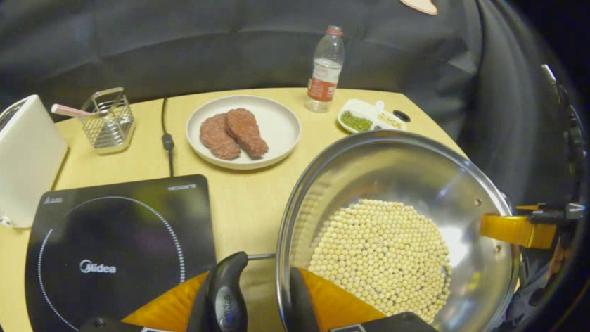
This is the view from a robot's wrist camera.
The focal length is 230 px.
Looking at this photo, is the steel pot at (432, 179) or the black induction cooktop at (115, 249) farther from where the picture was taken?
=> the steel pot
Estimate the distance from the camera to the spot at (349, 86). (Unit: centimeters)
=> 63 centimetres
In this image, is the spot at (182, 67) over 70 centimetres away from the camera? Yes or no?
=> no
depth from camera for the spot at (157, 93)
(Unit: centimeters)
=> 45 centimetres
